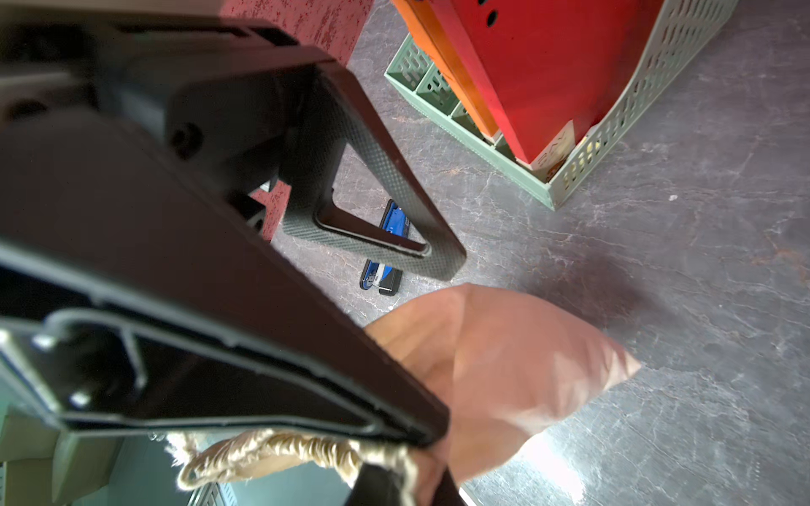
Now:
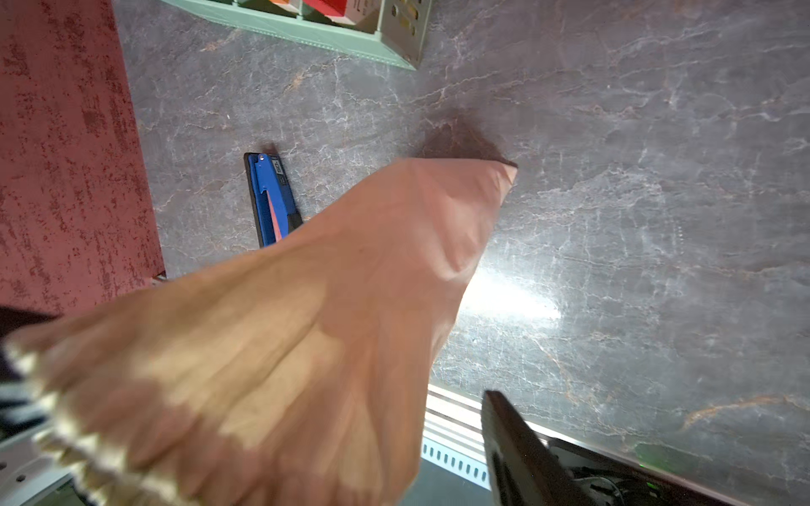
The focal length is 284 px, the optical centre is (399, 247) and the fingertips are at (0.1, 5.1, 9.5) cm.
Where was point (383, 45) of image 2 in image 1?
[547, 192]
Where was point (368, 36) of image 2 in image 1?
[539, 183]
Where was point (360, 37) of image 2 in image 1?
[533, 180]
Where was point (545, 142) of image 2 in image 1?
[645, 318]
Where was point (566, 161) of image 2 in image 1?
[660, 344]
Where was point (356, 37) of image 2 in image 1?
[529, 178]
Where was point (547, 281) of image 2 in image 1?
[604, 438]
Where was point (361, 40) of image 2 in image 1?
[531, 181]
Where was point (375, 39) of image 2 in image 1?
[544, 187]
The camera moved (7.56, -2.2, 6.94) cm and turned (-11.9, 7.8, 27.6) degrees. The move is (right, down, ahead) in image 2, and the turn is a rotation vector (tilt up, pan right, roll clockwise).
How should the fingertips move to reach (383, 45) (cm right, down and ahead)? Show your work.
In image 1: (547, 192)
Lens distortion: small
Corrected for the turn = (547, 192) rotated by (11.9, -7.8, -27.6) degrees = (456, 77)
Parallax in x = 456 - 383 = 73 px
Pixels from centre = 456 - 399 = 57 px
Depth = (focal length × move right - pixels from centre × move ahead) / parallax = (284 × 7.56 - 57 × 6.94) / 73 = (2147.04 - 395.58) / 73 = 1751.46 / 73 = 24.0 cm
Right of the camera ≈ -1.4 cm
Down from the camera ≈ -15.9 cm
Offset = (right, down, depth) - fingertips = (-1.4, -15.9, 24.0) - (0.1, 5.1, 9.5) = (-1.5, -21.0, 14.5) cm
Between the fingers? no
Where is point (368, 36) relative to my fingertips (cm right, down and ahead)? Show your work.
In image 1: (539, 183)
Lens distortion: small
Corrected for the turn = (539, 183) rotated by (11.9, -7.8, -27.6) degrees = (445, 71)
Parallax in x = 445 - 368 = 77 px
Pixels from centre = 445 - 399 = 46 px
Depth = (focal length × move right - pixels from centre × move ahead) / parallax = (284 × 7.56 - 46 × 6.94) / 77 = (2147.04 - 319.24) / 77 = 1827.8 / 77 = 23.7 cm
Right of the camera ≈ -2.7 cm
Down from the camera ≈ -16.4 cm
Offset = (right, down, depth) - fingertips = (-2.7, -16.4, 23.7) - (0.1, 5.1, 9.5) = (-2.8, -21.5, 14.2) cm
Between the fingers? no
